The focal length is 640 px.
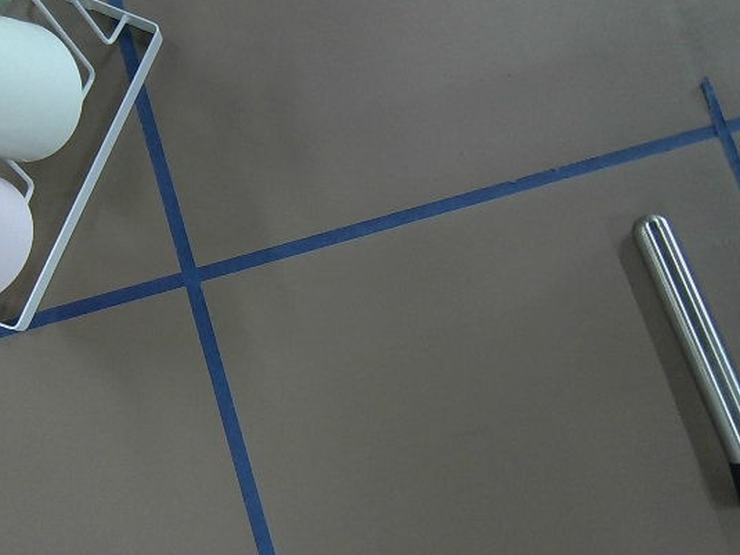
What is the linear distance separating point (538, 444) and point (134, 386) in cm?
27.0

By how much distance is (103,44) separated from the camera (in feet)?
1.469

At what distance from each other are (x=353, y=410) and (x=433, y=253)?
121 millimetres

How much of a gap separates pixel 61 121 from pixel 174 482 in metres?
0.227

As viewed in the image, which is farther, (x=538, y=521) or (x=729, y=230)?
(x=729, y=230)

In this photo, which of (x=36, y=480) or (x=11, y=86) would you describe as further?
(x=36, y=480)

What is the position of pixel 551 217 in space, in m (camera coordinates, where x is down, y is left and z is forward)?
(-0.042, -0.128, 0.464)

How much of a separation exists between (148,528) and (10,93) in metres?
0.264

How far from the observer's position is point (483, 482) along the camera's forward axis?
425 millimetres

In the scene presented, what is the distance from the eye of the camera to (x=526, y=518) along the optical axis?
42.3 centimetres

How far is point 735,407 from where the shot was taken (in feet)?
1.413

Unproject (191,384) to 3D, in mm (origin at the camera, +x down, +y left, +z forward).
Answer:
(70, 117, 414)

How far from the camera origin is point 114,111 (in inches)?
17.33

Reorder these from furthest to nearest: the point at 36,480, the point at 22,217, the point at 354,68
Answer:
1. the point at 354,68
2. the point at 36,480
3. the point at 22,217

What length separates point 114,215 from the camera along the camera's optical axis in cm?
42.8

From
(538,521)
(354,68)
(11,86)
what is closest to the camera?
(11,86)

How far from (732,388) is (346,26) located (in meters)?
0.364

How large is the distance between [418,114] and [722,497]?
1.104 ft

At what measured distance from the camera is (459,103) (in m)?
0.472

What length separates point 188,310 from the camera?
0.423 meters

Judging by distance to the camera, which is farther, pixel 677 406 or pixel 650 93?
pixel 650 93

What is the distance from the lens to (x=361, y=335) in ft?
1.420

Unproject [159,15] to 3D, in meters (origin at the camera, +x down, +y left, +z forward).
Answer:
(-0.186, 0.150, 0.458)
